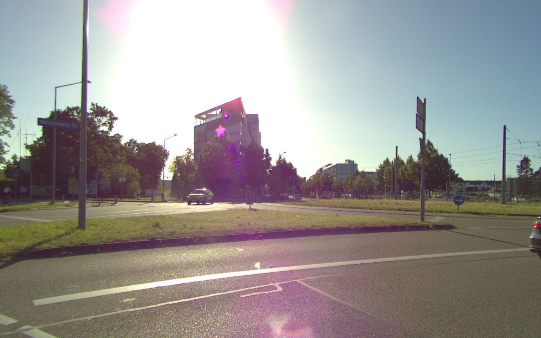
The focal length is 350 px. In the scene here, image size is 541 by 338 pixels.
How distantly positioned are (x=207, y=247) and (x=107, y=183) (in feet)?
215

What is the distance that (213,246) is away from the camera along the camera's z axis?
8163 mm

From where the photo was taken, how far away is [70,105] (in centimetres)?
6123

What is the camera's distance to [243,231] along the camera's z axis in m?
9.94

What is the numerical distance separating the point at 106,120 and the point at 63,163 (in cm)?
982

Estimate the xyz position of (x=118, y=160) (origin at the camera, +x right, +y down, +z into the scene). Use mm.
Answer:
(-33985, -1835, 77336)

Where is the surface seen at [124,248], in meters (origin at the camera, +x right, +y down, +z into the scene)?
(-3.17, 1.67, 7.45)

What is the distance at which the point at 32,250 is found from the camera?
260 inches

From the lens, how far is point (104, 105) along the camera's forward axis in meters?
60.3

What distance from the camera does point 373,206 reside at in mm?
25639

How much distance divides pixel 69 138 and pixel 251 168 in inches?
1304

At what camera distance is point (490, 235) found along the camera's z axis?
11.8m

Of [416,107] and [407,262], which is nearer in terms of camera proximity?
[407,262]

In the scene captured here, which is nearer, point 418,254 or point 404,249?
point 418,254

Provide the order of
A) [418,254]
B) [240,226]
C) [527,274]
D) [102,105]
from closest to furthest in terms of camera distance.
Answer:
[527,274], [418,254], [240,226], [102,105]

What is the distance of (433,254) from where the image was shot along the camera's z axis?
8206mm

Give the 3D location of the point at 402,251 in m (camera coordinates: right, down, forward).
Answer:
(3.06, 1.86, 8.43)

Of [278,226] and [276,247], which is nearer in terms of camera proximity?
[276,247]

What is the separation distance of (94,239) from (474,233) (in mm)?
11413

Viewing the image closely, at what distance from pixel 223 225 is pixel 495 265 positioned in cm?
682

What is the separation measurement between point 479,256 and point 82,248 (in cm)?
866

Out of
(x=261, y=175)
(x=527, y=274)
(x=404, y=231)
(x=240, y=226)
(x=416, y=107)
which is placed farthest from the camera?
(x=261, y=175)

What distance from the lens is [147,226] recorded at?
9.58 metres
